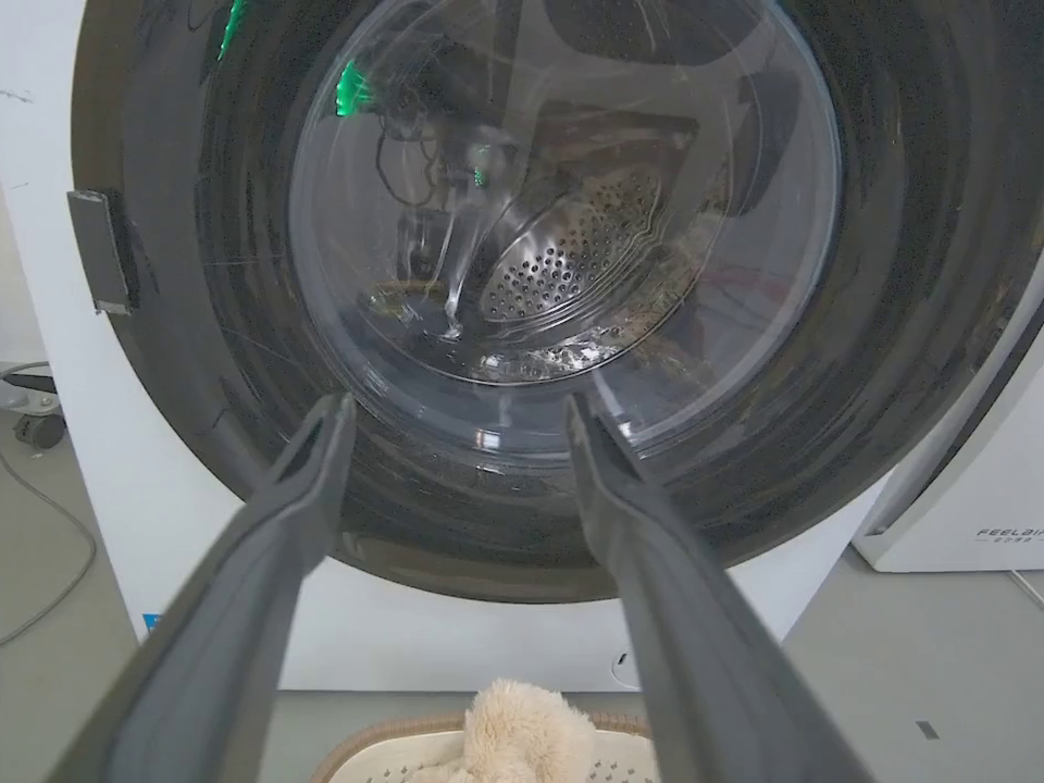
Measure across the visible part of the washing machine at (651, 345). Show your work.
Physical size ≈ 55.2 cm
Edge pixels: (47, 345), (995, 345)
Size in the image = 995 - 47 = 948 px
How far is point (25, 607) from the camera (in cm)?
59.0
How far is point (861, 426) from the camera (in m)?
0.318
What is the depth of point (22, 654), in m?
0.543
